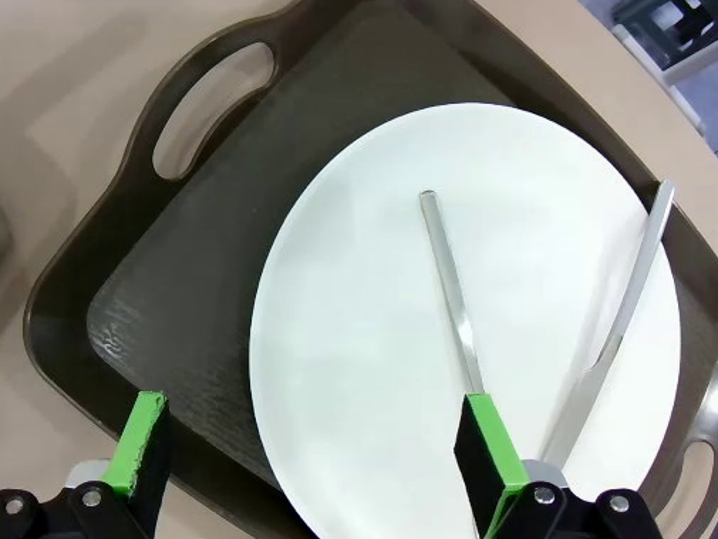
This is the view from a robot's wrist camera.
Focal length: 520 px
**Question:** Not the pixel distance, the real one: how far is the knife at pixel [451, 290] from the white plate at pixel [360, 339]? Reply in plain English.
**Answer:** It comes to 55 mm.

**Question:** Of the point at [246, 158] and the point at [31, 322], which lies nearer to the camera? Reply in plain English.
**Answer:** The point at [31, 322] is in front.

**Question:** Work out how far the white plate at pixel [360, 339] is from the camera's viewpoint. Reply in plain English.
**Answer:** Looks like 240 mm.

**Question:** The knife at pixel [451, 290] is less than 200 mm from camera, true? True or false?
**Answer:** False.

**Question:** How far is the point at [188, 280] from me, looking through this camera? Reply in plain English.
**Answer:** Looks like 234 mm.

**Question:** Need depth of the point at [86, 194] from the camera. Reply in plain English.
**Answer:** 224 mm.

